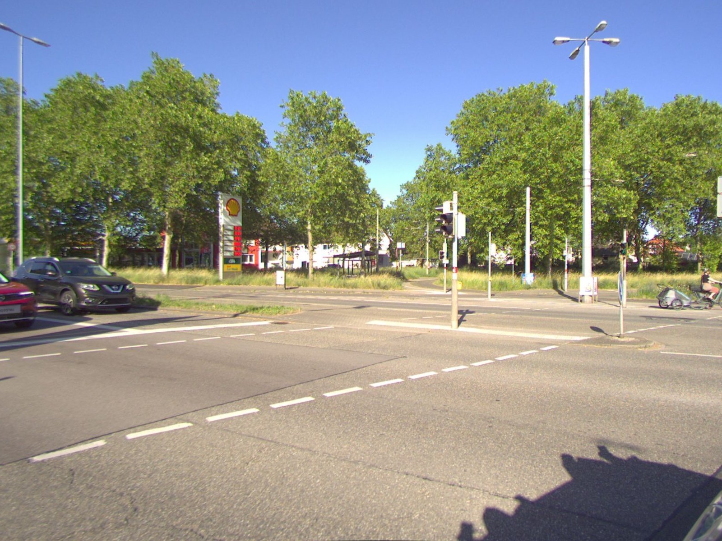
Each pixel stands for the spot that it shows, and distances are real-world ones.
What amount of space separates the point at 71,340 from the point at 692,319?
1655 centimetres

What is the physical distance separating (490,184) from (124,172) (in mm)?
29422

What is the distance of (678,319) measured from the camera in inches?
525

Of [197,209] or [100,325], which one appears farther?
[197,209]

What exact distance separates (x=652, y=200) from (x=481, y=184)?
1820cm

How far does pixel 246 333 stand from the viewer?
10163 mm

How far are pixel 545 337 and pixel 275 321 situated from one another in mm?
6969

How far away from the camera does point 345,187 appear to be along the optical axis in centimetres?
3208

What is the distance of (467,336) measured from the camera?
31.3 feet

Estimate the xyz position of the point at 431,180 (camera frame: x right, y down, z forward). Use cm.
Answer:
(733, -907, 4622)

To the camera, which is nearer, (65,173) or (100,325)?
(100,325)

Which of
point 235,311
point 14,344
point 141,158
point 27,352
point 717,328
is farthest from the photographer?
point 141,158

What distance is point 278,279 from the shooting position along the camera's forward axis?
30467 millimetres

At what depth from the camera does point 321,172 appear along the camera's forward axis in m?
29.9

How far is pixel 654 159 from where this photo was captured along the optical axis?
121 ft

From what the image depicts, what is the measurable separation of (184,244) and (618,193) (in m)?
50.4

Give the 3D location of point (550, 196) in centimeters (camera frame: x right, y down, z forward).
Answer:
(1467, -549, 3397)

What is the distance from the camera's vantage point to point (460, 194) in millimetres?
51610

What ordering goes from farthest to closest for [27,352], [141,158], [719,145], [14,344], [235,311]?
[719,145], [141,158], [235,311], [14,344], [27,352]

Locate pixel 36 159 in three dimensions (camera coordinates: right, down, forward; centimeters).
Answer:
(-2624, -863, 3737)

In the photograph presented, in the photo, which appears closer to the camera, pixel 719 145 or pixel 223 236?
pixel 223 236

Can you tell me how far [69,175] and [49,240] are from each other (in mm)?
18916

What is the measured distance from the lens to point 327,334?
1011 centimetres
